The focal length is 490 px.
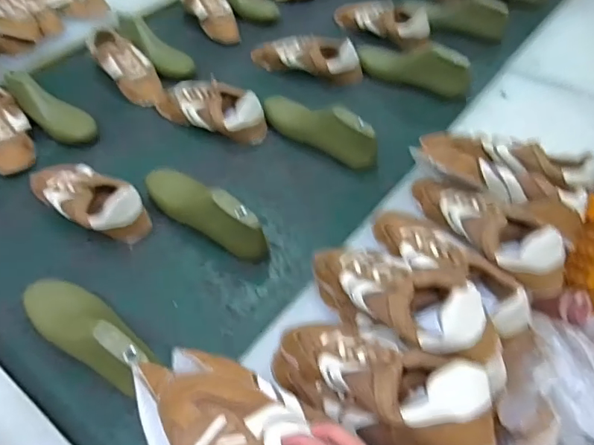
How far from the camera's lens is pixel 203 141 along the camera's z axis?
960 millimetres

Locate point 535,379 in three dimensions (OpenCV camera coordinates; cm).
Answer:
(35.8, 23.6, 76.3)

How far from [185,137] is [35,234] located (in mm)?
330

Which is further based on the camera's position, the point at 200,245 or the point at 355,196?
the point at 355,196

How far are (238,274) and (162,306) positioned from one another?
0.121 m

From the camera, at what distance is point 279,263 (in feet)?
2.481

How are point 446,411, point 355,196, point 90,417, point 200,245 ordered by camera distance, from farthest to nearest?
point 355,196 → point 200,245 → point 90,417 → point 446,411

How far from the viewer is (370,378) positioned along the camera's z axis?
46.7 cm

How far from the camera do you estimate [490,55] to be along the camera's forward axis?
114.9 centimetres

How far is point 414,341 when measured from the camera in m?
0.510

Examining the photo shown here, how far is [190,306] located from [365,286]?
0.285m

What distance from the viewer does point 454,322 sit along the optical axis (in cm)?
50.6

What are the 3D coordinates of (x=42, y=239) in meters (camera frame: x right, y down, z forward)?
(-0.419, 0.028, 0.790)

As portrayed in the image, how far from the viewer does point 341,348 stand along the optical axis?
0.527 metres

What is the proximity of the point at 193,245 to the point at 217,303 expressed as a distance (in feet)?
0.377

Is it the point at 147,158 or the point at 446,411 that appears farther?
the point at 147,158

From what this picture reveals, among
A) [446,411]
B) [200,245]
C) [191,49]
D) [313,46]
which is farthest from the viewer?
[191,49]

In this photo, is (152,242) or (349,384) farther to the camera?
(152,242)

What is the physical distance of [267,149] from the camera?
943mm

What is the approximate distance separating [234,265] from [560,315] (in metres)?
0.734

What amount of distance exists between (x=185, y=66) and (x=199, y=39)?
18.6 cm

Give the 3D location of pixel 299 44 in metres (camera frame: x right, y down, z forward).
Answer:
(0.004, -0.389, 1.068)

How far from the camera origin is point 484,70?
111.0cm
